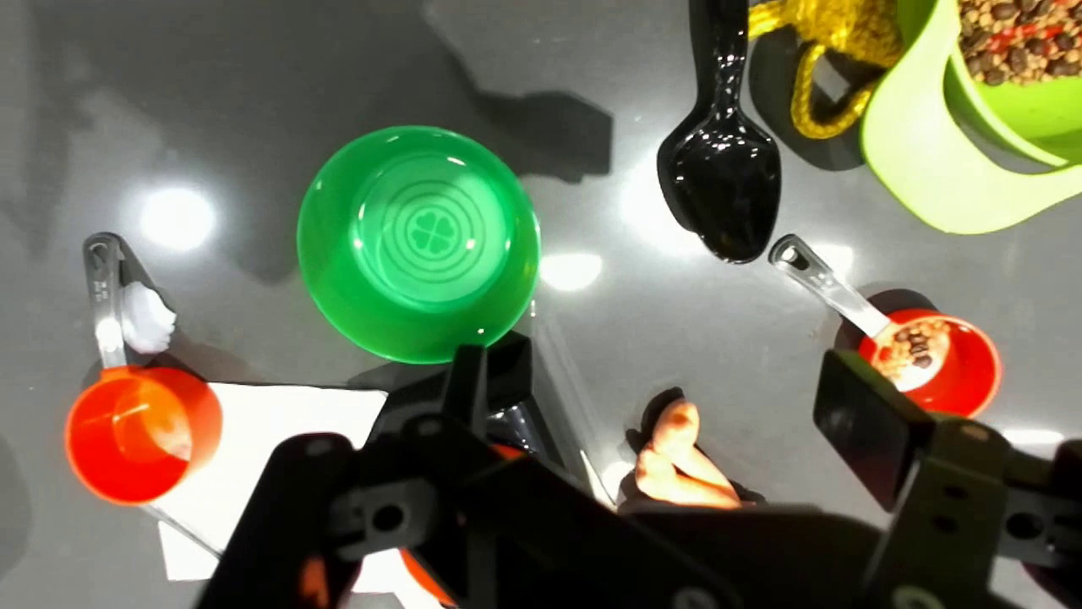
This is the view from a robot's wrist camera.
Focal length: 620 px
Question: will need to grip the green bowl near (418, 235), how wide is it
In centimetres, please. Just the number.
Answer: 12

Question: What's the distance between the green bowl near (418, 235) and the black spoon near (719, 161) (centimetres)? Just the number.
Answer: 16

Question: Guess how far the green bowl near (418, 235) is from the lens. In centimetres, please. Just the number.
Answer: 34

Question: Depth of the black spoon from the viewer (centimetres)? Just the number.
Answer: 32

